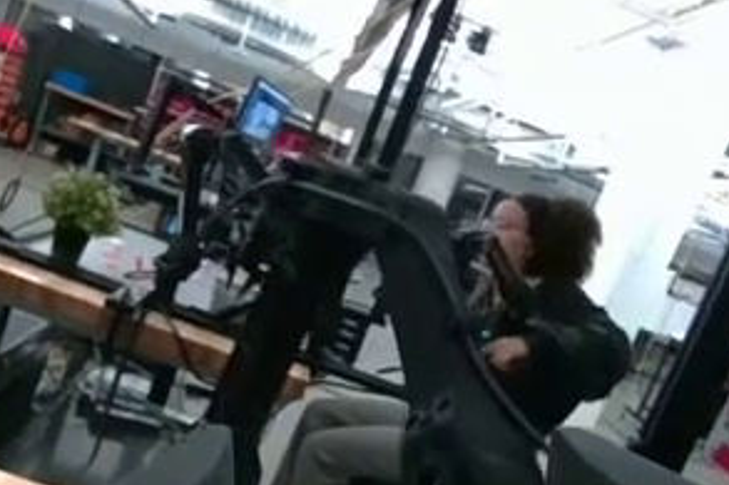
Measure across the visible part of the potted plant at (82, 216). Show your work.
Actual span ≈ 14.9 cm
Endpoints: (56, 221), (117, 210)
Span in pixels = √((117 − 56)² + (221 − 210)²) = 62 px
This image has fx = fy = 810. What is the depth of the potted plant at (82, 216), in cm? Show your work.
Distance from the camera = focal length × actual span / span in pixels = 810 × 14.9 / 62 = 194.7 cm
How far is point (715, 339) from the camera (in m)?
0.667
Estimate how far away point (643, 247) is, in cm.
481.8
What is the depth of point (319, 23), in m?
4.991
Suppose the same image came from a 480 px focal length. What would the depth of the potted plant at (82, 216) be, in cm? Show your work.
Distance from the camera = focal length × actual span / span in pixels = 480 × 14.9 / 62 = 115.4 cm
